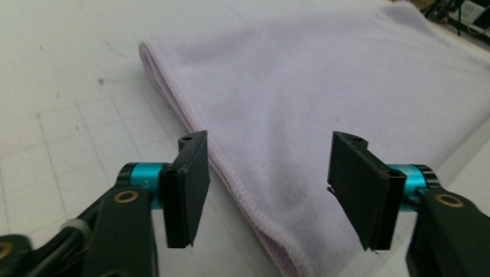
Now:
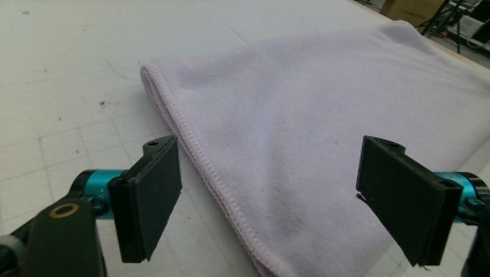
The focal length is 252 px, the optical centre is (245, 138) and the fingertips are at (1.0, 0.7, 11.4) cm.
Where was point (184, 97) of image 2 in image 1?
[184, 74]
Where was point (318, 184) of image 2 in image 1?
[319, 158]
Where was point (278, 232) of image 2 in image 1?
[279, 203]
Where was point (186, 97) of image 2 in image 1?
[186, 74]
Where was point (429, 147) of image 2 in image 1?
[430, 125]
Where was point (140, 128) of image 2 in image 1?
[140, 106]
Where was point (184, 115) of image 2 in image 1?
[184, 92]
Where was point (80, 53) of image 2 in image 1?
[76, 31]
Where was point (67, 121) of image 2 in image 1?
[66, 98]
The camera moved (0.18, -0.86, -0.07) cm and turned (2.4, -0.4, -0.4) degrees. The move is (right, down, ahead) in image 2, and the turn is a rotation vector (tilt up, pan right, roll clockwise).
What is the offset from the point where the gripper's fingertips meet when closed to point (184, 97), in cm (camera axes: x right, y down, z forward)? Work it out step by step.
In image 1: (184, 74)
Lens distortion: small
Without the rotation = (184, 74) rotated by (-2.4, 0.4, 0.4) degrees = (187, 85)
Shift in y = 85 - 97 = -12 px
Pixels from centre = 85 - 138 = -53 px
Depth = (focal length × move down - pixels from centre × move ahead) / shift = (252 × (-0.86) - (-53) × (-0.07)) / (-12) = (-216.72 - 3.71) / (-12) = -220.43 / (-12) = 18.4 cm
Right of the camera = (x - centre x) × depth / focal length = (184 - 245) × 18.4 / 252 = -4.5 cm
Down from the camera = (y - centre y) × depth / focal length = (97 - 138) × 18.4 / 252 = -3.0 cm
From the fingertips = (right, down, depth) - fingertips = (-4.5, -3.0, 18.4) - (1.0, 0.7, 11.4) = (-5.5, -3.7, 7.0) cm
Would closing now pinch that exact spot? no
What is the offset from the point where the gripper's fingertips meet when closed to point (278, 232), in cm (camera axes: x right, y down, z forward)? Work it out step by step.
In image 1: (279, 203)
Lens distortion: small
Without the rotation = (279, 203) rotated by (-2.4, 0.4, 0.4) degrees = (281, 215)
Shift in y = 215 - 232 = -17 px
Pixels from centre = 215 - 138 = 77 px
Depth = (focal length × move down - pixels from centre × move ahead) / shift = (252 × (-0.86) - 77 × (-0.07)) / (-17) = (-216.72 - (-5.39)) / (-17) = -211.33 / (-17) = 12.4 cm
Right of the camera = (x - centre x) × depth / focal length = (278 - 245) × 12.4 / 252 = 1.6 cm
Down from the camera = (y - centre y) × depth / focal length = (232 - 138) × 12.4 / 252 = 4.6 cm
From the fingertips = (right, down, depth) - fingertips = (1.6, 4.6, 12.4) - (1.0, 0.7, 11.4) = (0.6, 3.9, 1.0) cm
Would closing now pinch that exact spot? no
